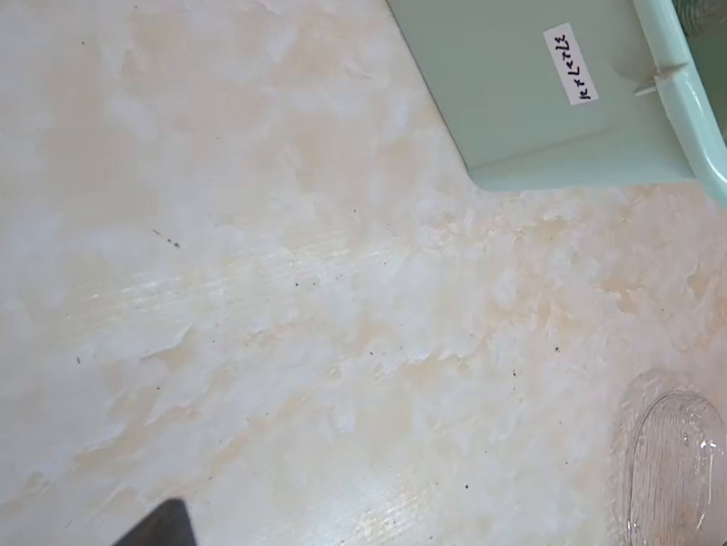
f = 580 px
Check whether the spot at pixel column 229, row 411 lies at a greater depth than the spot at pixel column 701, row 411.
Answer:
no
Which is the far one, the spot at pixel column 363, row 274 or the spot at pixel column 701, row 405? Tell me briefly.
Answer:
Probably the spot at pixel column 701, row 405.
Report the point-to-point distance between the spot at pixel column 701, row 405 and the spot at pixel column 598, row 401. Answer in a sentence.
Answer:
I'd say 146 mm.
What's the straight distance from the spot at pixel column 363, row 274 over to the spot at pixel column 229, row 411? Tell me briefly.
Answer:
Roughly 98 mm.
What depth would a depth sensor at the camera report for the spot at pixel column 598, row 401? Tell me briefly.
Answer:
Close to 446 mm.
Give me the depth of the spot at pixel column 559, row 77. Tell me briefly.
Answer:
Roughly 269 mm.
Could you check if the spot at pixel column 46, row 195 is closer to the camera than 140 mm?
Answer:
no
